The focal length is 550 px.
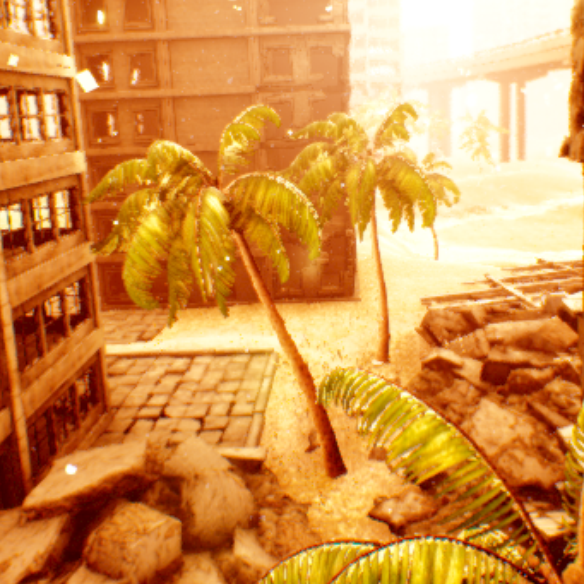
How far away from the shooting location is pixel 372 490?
52.8ft

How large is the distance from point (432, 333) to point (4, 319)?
16051 millimetres

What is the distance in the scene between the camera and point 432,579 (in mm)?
4163

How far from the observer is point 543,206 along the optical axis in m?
67.5

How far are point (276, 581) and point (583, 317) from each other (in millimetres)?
6117

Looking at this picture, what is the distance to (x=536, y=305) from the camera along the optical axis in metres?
26.2

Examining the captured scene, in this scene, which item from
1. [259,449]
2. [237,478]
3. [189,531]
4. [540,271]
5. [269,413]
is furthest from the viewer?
[540,271]

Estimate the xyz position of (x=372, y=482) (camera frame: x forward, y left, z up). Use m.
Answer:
(16.42, -2.34, -5.13)

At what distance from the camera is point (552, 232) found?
54.1 m

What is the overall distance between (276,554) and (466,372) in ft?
31.3

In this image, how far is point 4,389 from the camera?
14938 mm

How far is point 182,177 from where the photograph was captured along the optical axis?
638 inches

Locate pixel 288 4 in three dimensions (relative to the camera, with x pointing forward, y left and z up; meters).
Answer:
(34.60, 0.27, 19.63)

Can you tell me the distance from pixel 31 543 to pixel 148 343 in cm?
1527

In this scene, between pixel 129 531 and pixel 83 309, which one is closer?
pixel 129 531

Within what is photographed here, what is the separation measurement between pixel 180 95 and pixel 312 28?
8168 mm

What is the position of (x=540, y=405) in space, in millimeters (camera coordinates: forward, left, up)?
(16281, -7290, -3172)

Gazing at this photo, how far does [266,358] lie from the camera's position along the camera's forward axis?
81.1 feet

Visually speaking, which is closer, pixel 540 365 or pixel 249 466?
pixel 249 466

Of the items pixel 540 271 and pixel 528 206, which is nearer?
pixel 540 271

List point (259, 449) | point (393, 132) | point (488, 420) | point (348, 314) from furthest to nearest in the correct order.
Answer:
point (348, 314)
point (393, 132)
point (259, 449)
point (488, 420)

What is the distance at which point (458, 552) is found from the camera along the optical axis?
4.31 meters

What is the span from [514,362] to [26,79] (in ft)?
58.0
